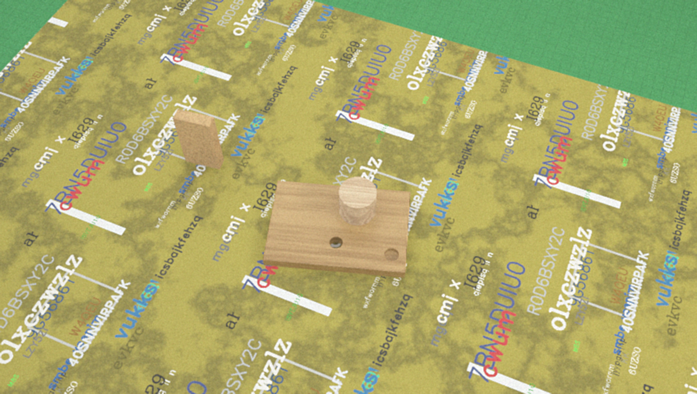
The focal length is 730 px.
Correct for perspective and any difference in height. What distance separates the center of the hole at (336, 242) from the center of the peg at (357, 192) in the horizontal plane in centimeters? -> 3.2 centimeters.
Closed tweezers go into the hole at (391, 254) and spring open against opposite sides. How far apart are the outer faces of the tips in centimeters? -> 1.1 centimeters.
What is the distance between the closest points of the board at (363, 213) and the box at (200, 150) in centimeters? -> 4.9 centimeters.
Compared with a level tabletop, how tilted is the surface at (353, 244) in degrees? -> 0°.
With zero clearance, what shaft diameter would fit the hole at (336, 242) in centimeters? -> 1.0 centimeters.
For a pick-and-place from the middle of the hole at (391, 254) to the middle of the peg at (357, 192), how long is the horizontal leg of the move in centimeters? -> 4.5 centimeters.
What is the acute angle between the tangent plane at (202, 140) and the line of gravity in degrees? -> 0°.
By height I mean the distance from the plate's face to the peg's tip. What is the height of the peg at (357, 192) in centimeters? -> 2.3 centimeters.
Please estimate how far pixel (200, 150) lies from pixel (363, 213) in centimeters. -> 13.7 centimeters.
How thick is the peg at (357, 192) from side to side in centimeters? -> 2.7 centimeters.
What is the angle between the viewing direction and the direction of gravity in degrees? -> 34°.
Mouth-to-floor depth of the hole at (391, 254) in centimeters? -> 0.3 centimeters.
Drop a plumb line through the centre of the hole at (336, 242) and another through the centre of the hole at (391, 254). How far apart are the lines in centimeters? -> 4.1 centimeters.
